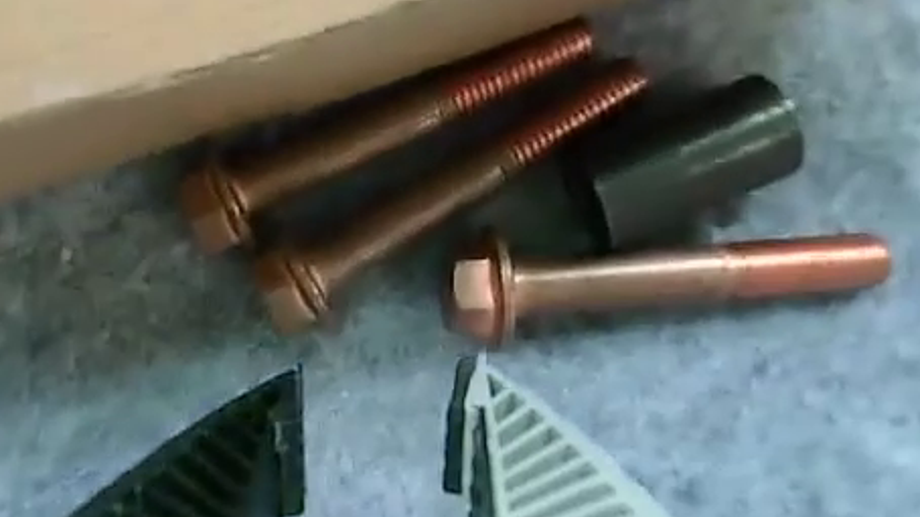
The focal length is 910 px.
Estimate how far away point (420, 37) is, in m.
0.117
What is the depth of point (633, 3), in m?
0.156
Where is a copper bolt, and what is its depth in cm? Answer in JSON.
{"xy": [499, 290], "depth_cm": 14.7}
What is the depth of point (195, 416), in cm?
16.0
